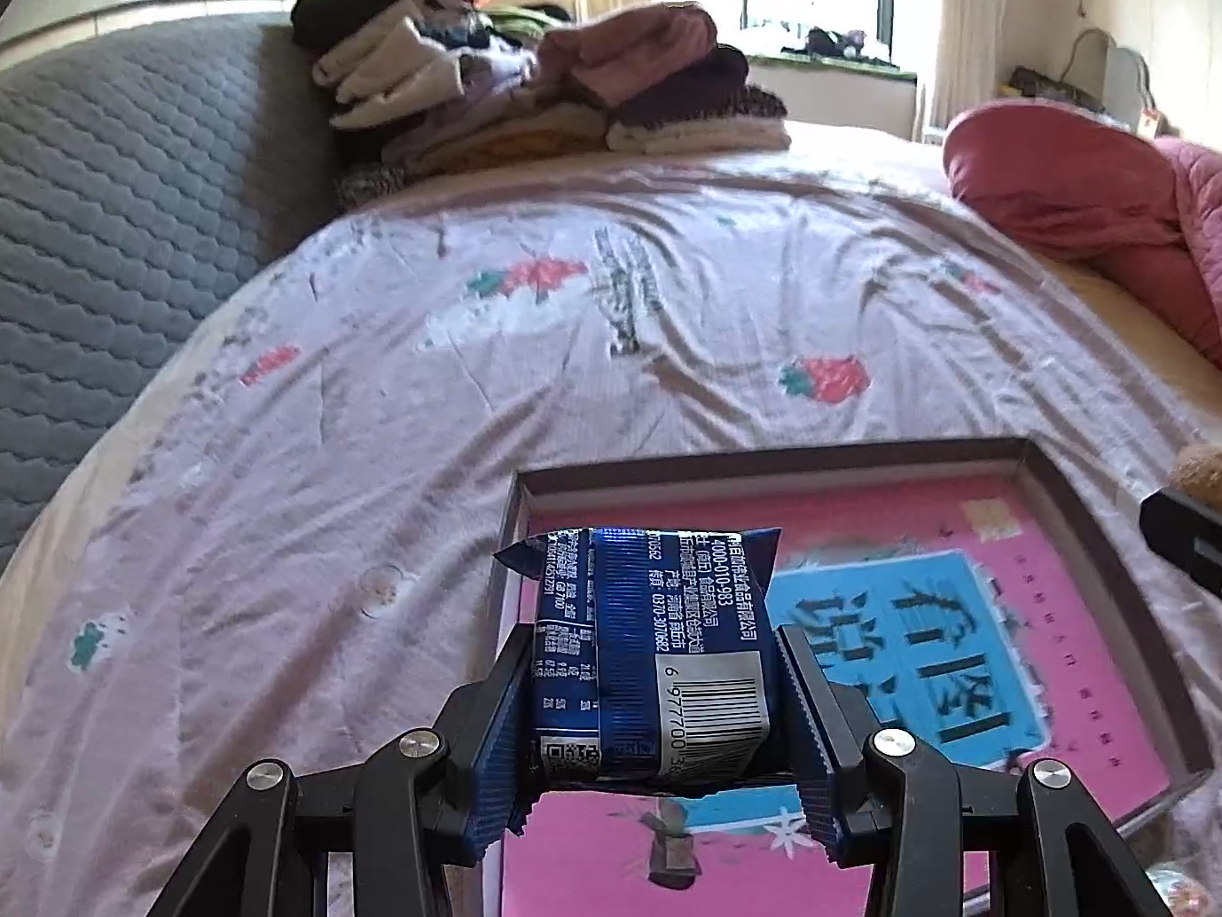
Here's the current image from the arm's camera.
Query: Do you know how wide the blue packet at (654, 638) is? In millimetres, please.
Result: roughly 48 millimetres
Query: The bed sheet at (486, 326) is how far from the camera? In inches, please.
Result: About 16.6 inches.
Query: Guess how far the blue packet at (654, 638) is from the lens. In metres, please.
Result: It's about 0.104 metres away.
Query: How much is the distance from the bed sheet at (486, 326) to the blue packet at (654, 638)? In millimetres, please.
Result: Around 388 millimetres, point to point.
